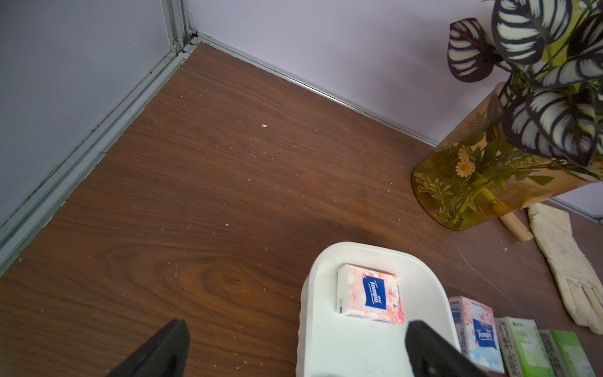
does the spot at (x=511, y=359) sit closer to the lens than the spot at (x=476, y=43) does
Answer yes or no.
no
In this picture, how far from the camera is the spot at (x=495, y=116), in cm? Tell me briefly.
Estimated at 27.9 centimeters.
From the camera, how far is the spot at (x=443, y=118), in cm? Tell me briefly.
Somewhere near 46.0 centimeters.
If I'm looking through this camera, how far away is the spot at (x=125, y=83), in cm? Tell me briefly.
The camera is 34.7 centimeters from the spot at (x=125, y=83).
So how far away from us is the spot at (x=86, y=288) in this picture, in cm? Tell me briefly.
Its depth is about 19.9 centimeters.
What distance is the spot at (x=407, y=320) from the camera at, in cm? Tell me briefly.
Estimated at 26.1 centimeters.
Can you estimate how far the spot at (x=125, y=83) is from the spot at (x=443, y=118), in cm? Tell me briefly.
My estimate is 60.9 centimeters.
